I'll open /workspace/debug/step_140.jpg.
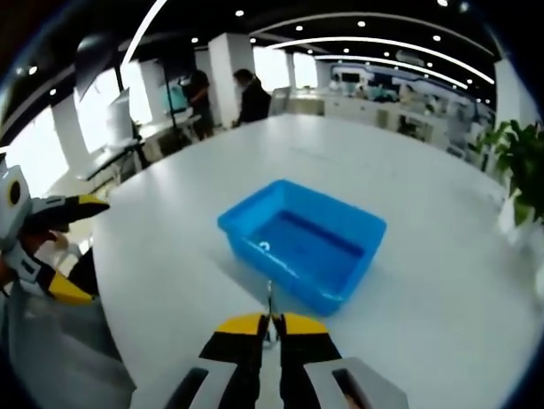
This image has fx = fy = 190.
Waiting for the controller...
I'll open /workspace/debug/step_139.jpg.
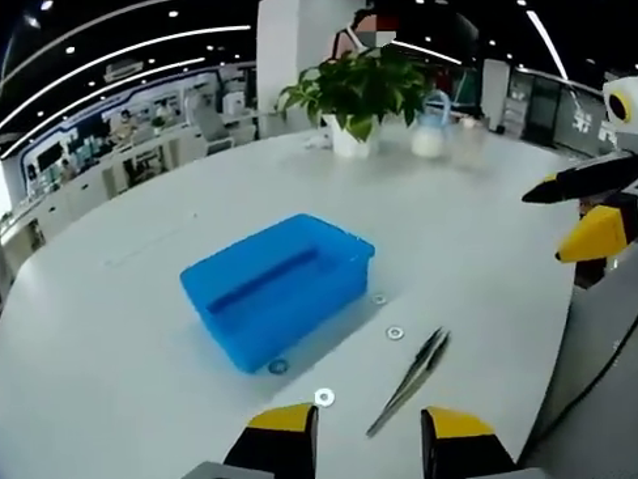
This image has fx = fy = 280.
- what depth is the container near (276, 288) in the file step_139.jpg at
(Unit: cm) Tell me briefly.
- Roughly 30.8 centimeters.
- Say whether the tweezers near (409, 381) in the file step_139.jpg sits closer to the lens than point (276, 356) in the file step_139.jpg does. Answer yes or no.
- Yes.
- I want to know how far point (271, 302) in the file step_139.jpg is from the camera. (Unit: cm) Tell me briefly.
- Approximately 28.9 centimeters.
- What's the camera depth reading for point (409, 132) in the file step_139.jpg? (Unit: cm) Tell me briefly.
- It's about 110.9 centimeters away.
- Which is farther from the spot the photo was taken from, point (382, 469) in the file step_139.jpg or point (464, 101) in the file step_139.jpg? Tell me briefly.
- My answer is point (464, 101) in the file step_139.jpg.
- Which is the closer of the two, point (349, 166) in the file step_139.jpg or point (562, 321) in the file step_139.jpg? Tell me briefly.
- That's point (562, 321) in the file step_139.jpg.
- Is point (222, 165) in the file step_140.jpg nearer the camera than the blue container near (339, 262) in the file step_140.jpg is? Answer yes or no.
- No.
